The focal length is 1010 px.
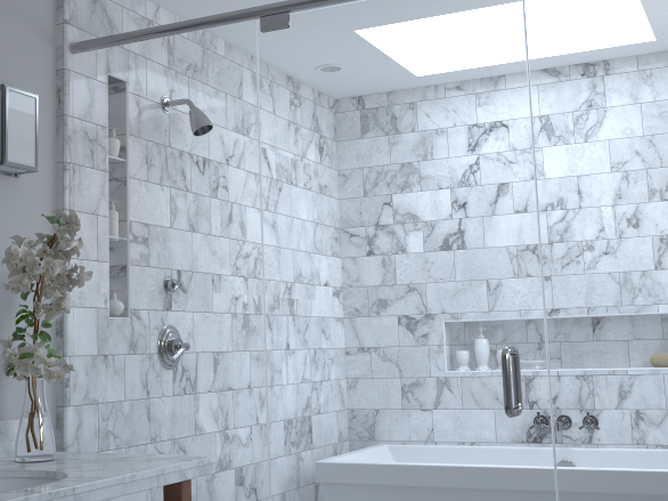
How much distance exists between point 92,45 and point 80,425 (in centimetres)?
312

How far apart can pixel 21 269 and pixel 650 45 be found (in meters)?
5.87

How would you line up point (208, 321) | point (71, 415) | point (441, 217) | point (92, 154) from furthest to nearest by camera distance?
point (441, 217), point (92, 154), point (208, 321), point (71, 415)

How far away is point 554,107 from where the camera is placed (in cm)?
757

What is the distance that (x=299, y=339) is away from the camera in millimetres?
6833

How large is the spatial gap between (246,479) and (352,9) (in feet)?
11.2

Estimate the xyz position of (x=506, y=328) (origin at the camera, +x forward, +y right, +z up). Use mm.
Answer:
(6913, 1151, -516)

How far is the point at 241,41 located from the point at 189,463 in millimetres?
5402

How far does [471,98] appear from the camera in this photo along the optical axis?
7805 millimetres

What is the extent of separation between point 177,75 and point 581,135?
298cm

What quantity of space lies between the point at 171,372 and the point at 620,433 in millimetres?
2759

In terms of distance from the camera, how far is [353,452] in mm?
6466

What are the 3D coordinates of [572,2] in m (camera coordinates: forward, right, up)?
(7.79, 1.82, 1.89)

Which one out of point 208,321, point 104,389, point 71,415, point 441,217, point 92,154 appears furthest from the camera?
point 441,217

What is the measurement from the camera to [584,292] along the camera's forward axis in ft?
22.3

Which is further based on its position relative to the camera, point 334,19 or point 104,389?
point 334,19

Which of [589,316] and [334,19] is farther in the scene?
[334,19]

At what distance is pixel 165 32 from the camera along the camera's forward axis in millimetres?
3249

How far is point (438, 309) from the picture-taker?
703cm

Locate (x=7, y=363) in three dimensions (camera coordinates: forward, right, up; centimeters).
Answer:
(294, -96, -33)

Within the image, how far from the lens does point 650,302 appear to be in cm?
669

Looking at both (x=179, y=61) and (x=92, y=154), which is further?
(x=179, y=61)

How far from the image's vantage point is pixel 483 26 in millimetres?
7907
